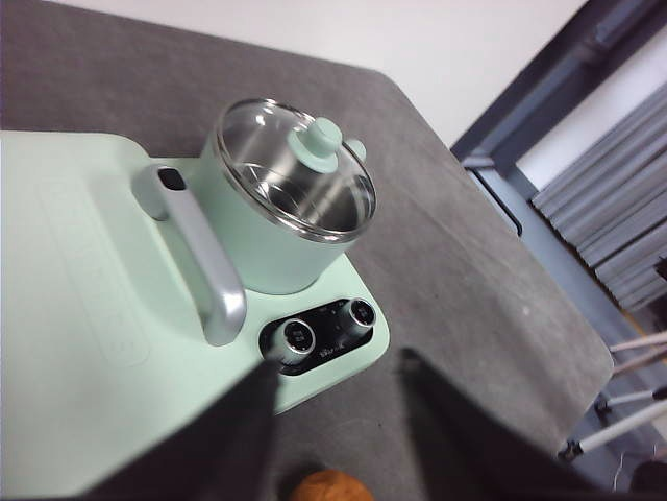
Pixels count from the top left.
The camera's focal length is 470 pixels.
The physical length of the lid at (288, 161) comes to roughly 15.2 centimeters.
